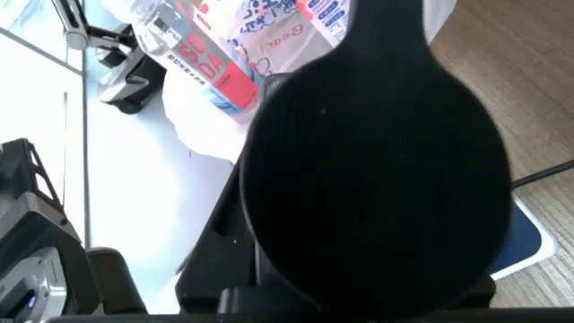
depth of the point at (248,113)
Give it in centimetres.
31.9 centimetres or so.

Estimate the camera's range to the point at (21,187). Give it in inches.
Maybe 20.3 inches.

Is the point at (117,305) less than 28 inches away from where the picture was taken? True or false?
True

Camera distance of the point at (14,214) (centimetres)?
The point at (14,214) sits about 46.9 centimetres away.

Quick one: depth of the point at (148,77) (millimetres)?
1698 millimetres or so.

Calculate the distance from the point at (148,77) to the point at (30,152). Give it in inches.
My estimate is 49.3 inches.

